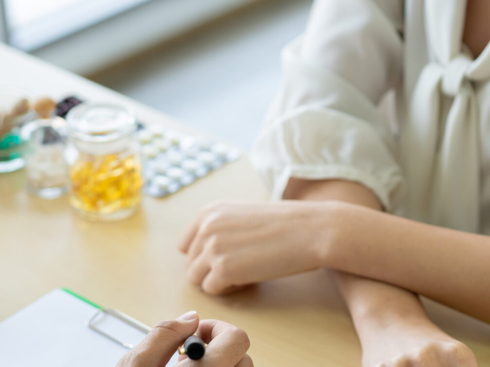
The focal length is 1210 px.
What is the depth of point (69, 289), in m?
0.98
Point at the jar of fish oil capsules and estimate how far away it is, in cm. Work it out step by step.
Location: (104, 161)
Endpoints: (100, 103), (109, 219)
Span in pixels = √((109 - 100)² + (219 - 103)²) = 116 px
True span ≈ 10.0 cm
Distance from the camera = focal length × true span / span in pixels = 1210 × 10.0 / 116 = 104.3 cm
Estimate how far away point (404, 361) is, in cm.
85.8
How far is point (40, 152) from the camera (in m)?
1.08
